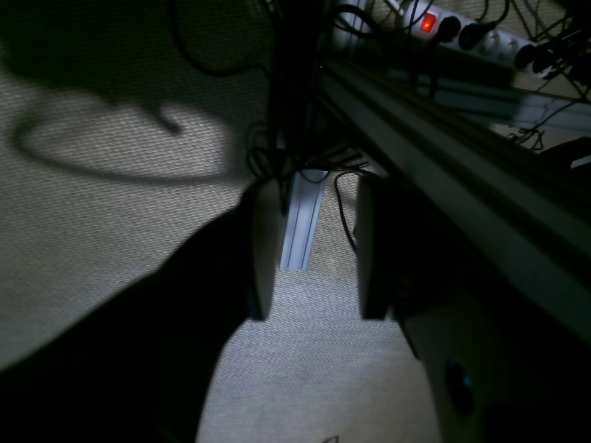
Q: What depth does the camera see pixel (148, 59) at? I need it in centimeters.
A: 52.2 cm
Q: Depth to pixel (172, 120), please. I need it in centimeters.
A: 57.1 cm
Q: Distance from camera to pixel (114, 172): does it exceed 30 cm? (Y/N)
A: Y
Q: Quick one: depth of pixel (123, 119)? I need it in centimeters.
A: 56.5 cm
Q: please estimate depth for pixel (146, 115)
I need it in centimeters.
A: 56.4 cm
